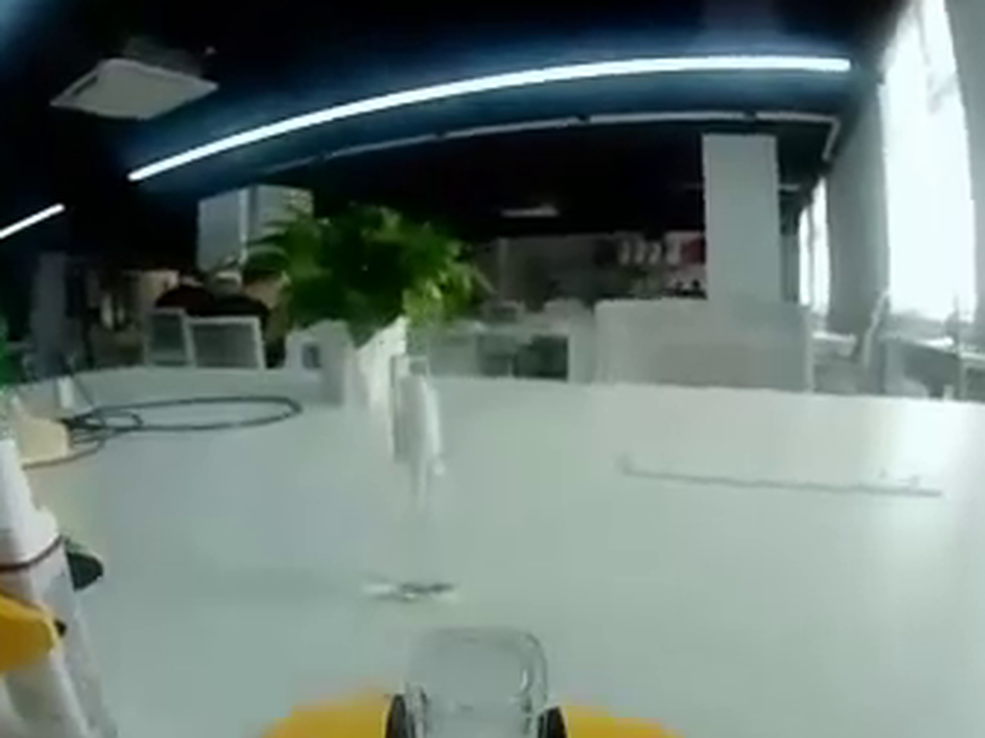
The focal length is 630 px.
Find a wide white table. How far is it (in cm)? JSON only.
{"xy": [945, 654], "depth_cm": 21.2}
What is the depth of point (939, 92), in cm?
225.8
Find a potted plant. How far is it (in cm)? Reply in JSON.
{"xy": [357, 266], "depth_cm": 87.3}
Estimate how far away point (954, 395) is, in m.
1.415
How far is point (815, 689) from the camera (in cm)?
20.7
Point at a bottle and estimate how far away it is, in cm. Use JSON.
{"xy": [22, 580], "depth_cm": 13.4}
